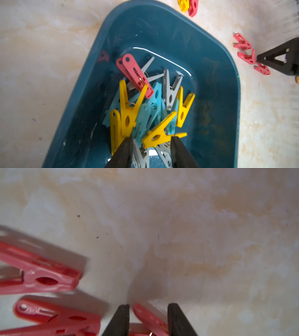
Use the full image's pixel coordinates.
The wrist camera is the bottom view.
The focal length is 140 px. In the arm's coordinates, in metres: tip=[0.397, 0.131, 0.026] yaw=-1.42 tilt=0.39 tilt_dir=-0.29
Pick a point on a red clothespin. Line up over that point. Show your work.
Red clothespin: pixel (148, 317)
Where the gripper would land: (149, 303)
Error right in the picture ≈ -0.002 m
Error up in the picture ≈ -0.006 m
Picture right, in the arm's axes = (cos(yaw), sin(yaw)) = (cos(-1.42), sin(-1.42)) = (0.150, -0.989)
Picture up, in the arm's axes = (-sin(yaw), cos(yaw)) = (0.989, 0.150)
Move = error right · picture right + error up · picture up = -0.002 · (0.150, -0.989) + (-0.006) · (0.989, 0.150) = (-0.006, 0.001) m
Goal = tip + move = (0.397, 0.131) + (-0.006, 0.001) = (0.391, 0.132) m
Distance to move = √((-0.006)² + 0.001²) = 0.006 m
Lined up already (within 0.02 m)? 0.006 < 0.02, so yes
